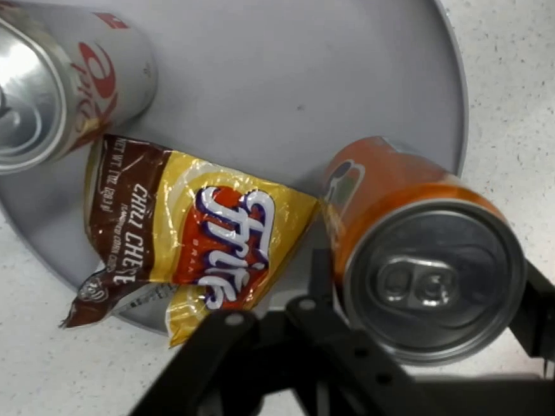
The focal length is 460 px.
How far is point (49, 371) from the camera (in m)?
0.33
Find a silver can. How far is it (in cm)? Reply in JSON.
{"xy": [37, 73], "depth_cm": 14.9}
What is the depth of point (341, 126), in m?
0.27
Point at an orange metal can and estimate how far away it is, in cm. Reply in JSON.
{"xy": [430, 268], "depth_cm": 14.6}
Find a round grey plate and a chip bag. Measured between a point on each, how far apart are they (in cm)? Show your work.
Round grey plate: at (294, 77), depth ~ 25.6 cm
Chip bag: at (195, 227), depth ~ 26.3 cm
Offset in the image plane ~ 10.1 cm
Depth offset = 26.3 - 25.6 = 0.7 cm
Straight-line distance = sqrt(offset in the image plane**2 + depth offset**2) = sqrt(10.1**2 + 0.7**2) = 10.1 cm
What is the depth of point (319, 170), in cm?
27.8
